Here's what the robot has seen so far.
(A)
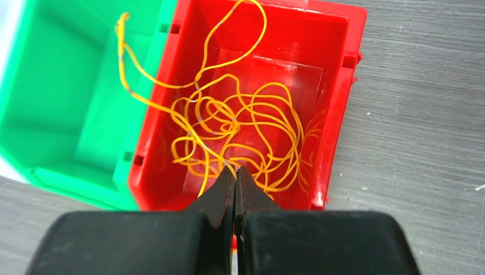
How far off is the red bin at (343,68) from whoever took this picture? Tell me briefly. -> 14 centimeters from the camera.
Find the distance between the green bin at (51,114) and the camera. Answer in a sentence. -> The green bin at (51,114) sits about 22 centimeters away.
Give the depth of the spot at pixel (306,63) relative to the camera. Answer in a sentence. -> I'd estimate 21 centimeters.
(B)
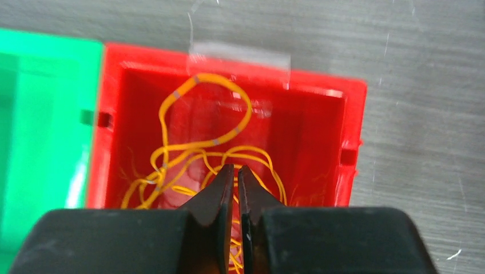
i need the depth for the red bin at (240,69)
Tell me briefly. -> 11 centimeters, roughly.
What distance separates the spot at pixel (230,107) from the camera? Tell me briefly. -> Maybe 18 centimeters.
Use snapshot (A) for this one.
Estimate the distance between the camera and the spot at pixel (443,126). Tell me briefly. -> About 20 centimeters from the camera.
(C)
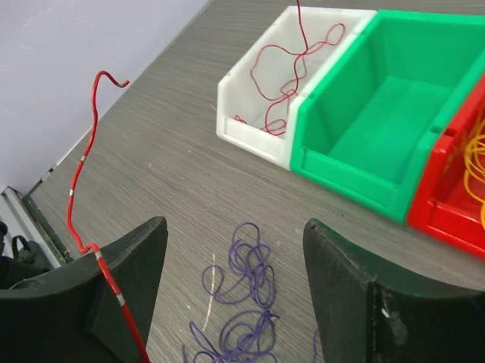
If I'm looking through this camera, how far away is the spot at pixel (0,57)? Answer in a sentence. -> It's 56 centimeters away.
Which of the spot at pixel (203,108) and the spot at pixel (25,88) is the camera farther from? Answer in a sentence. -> The spot at pixel (25,88) is more distant.
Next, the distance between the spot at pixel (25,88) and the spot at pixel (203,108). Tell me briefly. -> Just about 37 centimeters.
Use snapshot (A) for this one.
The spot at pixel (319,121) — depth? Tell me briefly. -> About 16 centimeters from the camera.
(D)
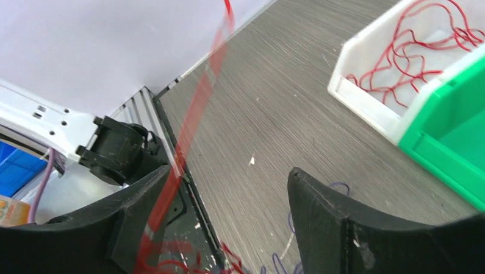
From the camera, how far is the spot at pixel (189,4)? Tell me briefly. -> About 62 centimeters.
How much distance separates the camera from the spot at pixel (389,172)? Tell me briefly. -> Roughly 30 centimeters from the viewpoint.
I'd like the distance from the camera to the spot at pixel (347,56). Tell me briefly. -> About 33 centimeters.
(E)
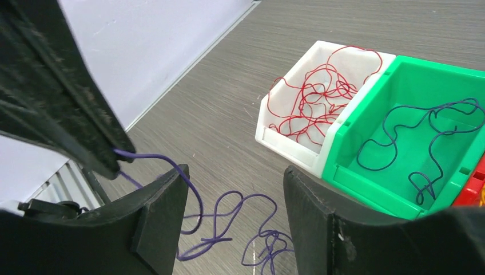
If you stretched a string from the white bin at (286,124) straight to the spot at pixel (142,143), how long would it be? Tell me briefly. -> About 32 centimeters apart.
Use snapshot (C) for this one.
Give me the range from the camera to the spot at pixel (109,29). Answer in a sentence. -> Its depth is about 67 centimeters.
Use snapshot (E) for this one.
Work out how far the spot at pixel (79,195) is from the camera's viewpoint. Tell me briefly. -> Somewhere near 52 centimeters.
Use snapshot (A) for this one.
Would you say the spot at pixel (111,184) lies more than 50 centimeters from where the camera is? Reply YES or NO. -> NO
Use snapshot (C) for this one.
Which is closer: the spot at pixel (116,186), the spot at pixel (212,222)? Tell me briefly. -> the spot at pixel (212,222)
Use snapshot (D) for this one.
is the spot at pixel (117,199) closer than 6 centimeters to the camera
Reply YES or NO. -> NO
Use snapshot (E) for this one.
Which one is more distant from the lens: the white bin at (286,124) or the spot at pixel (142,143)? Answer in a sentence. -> It's the spot at pixel (142,143).
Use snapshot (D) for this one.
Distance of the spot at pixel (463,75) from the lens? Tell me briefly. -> 24 centimeters from the camera.
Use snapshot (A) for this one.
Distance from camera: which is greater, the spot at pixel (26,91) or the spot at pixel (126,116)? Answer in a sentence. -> It would be the spot at pixel (126,116).
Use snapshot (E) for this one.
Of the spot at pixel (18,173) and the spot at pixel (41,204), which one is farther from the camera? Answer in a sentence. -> I think the spot at pixel (18,173).
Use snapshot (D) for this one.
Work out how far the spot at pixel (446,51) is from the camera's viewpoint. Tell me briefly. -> Close to 34 centimeters.
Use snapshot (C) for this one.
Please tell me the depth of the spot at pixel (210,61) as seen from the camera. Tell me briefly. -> Maybe 58 centimeters.
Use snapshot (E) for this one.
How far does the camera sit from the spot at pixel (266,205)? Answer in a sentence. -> I'd say 35 centimeters.
